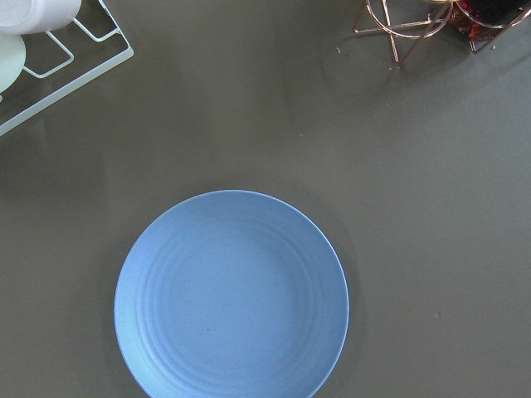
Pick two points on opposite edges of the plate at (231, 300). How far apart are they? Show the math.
Physical size ≈ 22.4 cm
Opposite edges: (115, 294), (347, 294)
Apparent size = 347 − 115 = 232 px
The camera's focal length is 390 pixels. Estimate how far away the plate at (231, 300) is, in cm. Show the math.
Depth = focal length × physical size / apparent size = 390 × 22.4 / 232 = 37.7 cm
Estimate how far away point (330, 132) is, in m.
0.418
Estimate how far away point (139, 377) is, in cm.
36.5
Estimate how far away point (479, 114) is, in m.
0.423
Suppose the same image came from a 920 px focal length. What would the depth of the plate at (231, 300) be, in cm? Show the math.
Depth = focal length × physical size / apparent size = 920 × 22.4 / 232 = 88.8 cm
